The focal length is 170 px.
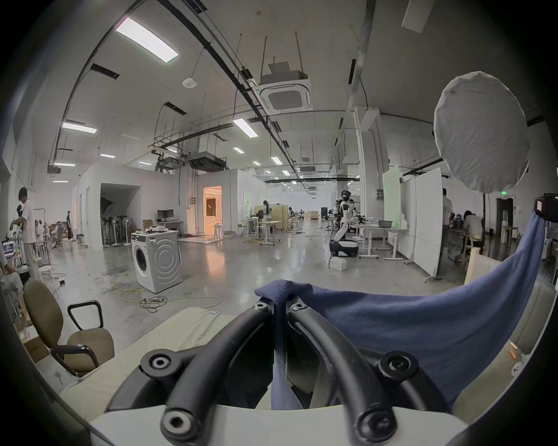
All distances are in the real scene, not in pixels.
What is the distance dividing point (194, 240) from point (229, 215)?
6.091 feet

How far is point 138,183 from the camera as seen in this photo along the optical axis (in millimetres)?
4929

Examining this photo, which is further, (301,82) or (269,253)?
(269,253)

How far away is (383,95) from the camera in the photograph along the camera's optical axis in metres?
3.740

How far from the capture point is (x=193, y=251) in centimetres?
454.5

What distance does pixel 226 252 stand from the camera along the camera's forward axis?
4.416 metres

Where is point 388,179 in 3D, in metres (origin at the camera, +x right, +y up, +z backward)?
(2.820, 1.161, -3.600)

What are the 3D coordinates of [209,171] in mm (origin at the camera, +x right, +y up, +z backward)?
(-3206, 2391, -6895)

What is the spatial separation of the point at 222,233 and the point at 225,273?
12.940 ft

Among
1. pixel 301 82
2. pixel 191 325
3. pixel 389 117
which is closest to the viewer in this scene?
pixel 191 325

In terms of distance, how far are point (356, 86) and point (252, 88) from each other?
9.171 feet

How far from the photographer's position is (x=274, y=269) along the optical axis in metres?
3.135

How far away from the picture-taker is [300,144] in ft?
24.827

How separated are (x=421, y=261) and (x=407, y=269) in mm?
316

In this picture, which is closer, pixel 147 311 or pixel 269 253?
pixel 147 311

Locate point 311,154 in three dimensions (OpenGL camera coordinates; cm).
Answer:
(159.5, 336.8, -755.0)

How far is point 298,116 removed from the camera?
589.0 cm

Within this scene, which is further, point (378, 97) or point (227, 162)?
point (227, 162)

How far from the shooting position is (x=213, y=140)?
6.577 m

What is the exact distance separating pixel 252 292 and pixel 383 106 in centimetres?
720.6

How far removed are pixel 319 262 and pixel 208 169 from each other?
607.3 cm

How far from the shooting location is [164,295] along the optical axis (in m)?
1.808

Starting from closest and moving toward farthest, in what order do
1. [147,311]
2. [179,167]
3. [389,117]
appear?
[147,311], [389,117], [179,167]
